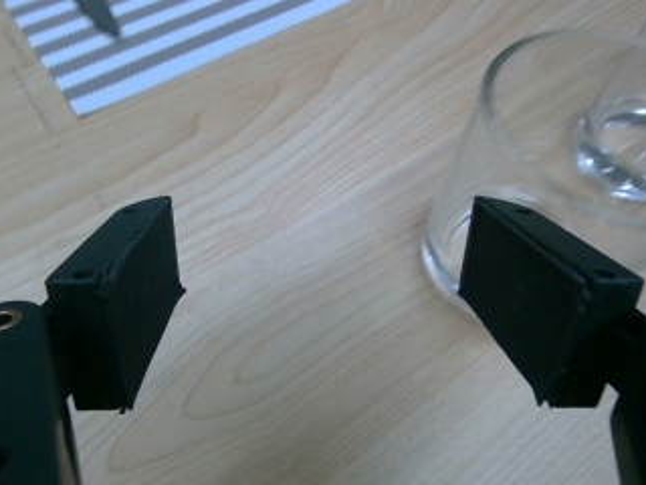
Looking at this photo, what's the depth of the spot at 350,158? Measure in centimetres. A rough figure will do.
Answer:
approx. 22 cm
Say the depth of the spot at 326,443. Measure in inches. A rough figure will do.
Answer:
approx. 6 in
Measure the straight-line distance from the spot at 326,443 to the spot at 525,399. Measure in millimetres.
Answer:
approx. 78 mm
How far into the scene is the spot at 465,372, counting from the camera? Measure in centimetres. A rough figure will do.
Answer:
approx. 17 cm
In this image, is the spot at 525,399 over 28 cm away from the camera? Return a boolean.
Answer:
false
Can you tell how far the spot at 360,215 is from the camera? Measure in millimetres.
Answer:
approx. 207 mm
